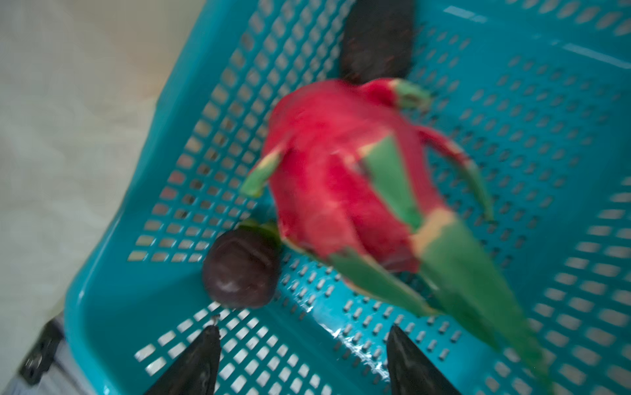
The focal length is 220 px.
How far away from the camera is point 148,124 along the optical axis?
116 mm

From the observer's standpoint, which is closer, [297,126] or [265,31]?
[297,126]

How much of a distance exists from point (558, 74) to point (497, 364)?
0.183 metres

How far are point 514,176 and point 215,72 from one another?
20.2 cm

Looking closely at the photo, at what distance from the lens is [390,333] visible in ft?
0.293

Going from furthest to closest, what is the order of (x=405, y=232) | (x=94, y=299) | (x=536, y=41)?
(x=536, y=41) → (x=94, y=299) → (x=405, y=232)

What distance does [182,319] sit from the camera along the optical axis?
158 mm

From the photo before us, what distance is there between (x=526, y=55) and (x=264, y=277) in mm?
233

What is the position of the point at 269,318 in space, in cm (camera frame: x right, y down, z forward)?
(-3.2, 8.9, 18.9)

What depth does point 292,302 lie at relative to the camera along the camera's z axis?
0.190m

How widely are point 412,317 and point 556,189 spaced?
0.408 ft

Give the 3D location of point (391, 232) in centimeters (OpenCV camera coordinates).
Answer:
(3.6, 1.0, 9.4)

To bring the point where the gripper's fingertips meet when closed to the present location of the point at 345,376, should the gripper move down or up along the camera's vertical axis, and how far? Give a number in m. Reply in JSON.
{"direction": "down", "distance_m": 0.073}

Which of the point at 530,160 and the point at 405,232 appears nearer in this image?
the point at 405,232

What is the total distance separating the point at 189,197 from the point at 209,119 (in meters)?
0.049

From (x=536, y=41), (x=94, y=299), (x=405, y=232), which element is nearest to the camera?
(x=405, y=232)

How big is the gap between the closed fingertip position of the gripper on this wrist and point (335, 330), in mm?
97

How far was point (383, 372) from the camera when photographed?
167 mm

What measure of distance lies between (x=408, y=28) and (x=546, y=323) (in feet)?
0.605

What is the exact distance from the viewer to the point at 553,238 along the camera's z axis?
143 millimetres

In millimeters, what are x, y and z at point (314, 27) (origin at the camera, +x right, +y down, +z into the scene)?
(5, -116, 153)

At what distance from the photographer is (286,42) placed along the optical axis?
0.144 metres

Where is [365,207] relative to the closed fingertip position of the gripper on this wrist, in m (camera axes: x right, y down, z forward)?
(0.024, -0.050, -0.002)

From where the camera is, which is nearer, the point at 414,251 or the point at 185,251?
the point at 414,251

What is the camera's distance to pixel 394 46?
13.6 cm

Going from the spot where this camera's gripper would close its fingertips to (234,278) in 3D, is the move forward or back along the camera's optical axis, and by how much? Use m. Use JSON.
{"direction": "forward", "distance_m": 0.058}

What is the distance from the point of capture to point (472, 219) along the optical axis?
15.8 cm
